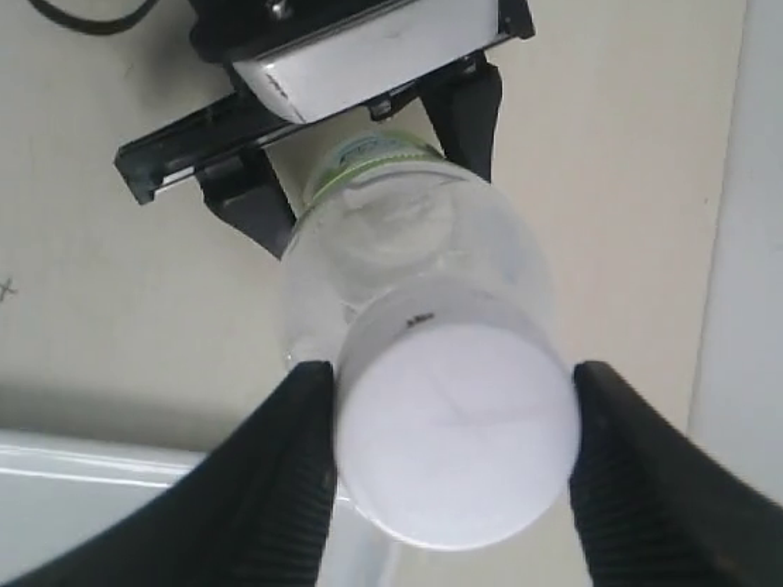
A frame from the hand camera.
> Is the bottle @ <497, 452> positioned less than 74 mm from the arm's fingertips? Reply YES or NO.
YES.
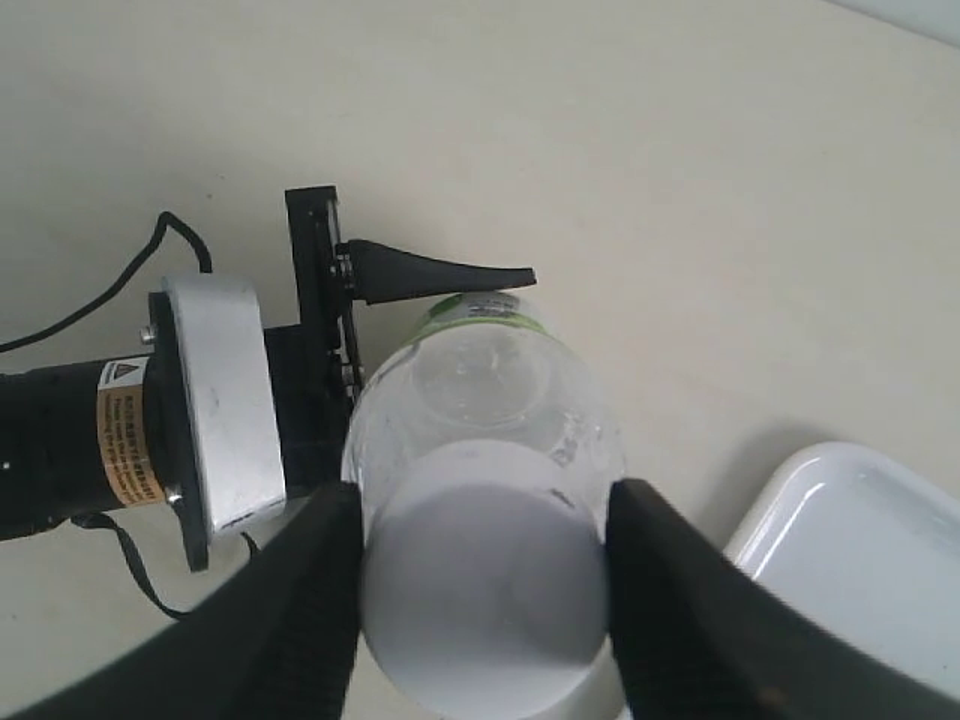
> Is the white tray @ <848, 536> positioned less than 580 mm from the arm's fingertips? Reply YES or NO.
YES.
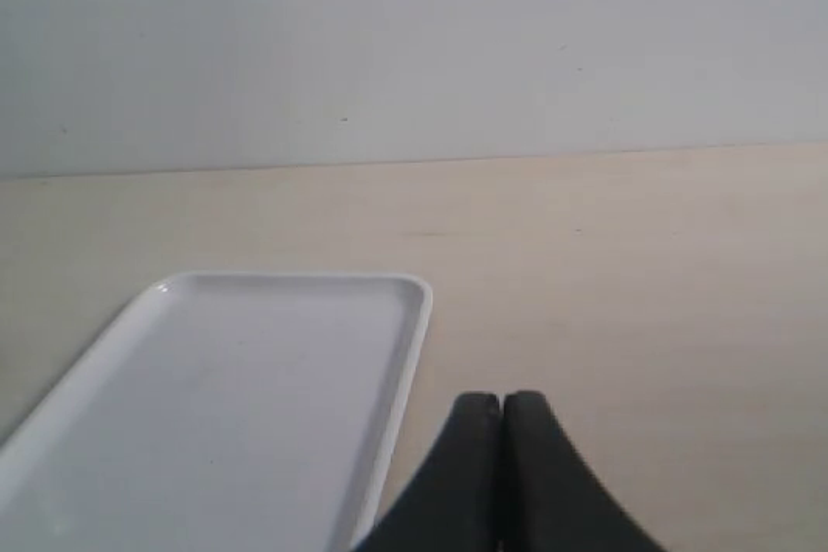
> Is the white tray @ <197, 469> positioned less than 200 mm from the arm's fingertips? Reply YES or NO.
NO.
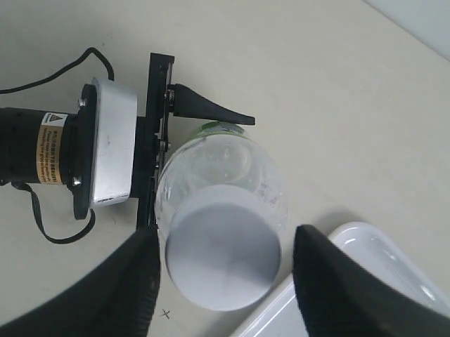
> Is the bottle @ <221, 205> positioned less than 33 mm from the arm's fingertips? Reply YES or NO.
YES.
